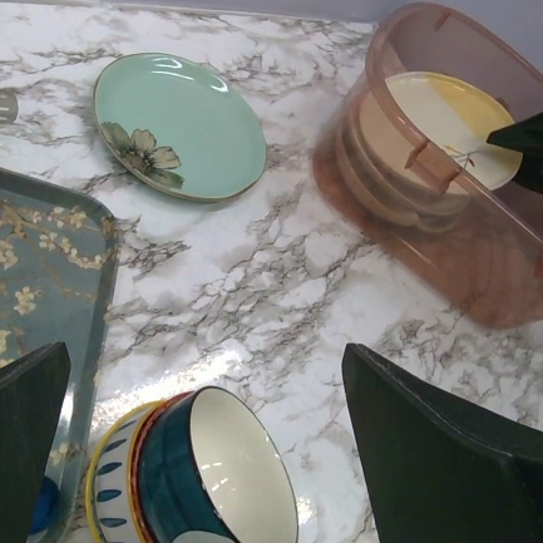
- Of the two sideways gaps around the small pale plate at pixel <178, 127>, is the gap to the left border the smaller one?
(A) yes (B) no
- (A) yes
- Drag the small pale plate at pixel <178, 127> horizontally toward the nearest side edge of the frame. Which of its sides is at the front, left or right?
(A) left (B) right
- (A) left
